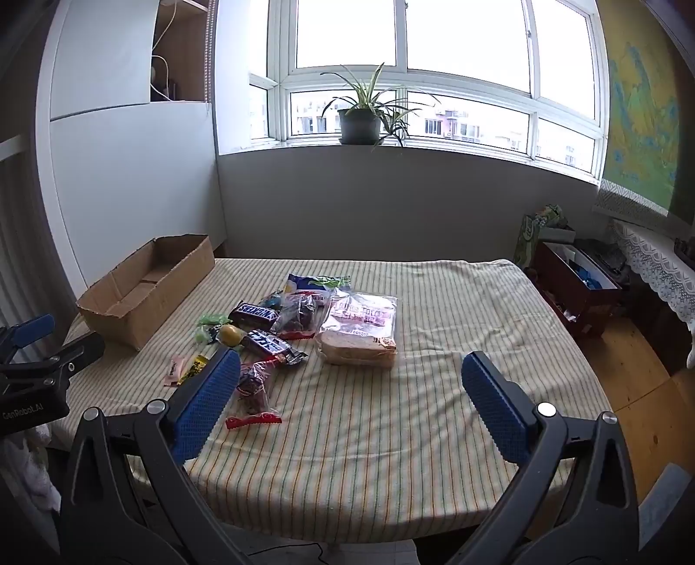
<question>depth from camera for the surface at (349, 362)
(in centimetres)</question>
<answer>Estimated at 26.6 centimetres.</answer>
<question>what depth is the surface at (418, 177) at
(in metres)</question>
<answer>Depth: 0.794 metres.</answer>
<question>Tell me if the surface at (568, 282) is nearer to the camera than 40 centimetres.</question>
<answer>No</answer>
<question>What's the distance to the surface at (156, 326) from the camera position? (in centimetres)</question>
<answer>That's 31.1 centimetres.</answer>
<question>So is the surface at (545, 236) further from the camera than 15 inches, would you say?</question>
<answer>Yes</answer>
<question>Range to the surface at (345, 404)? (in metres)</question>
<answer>That's 0.237 metres.</answer>
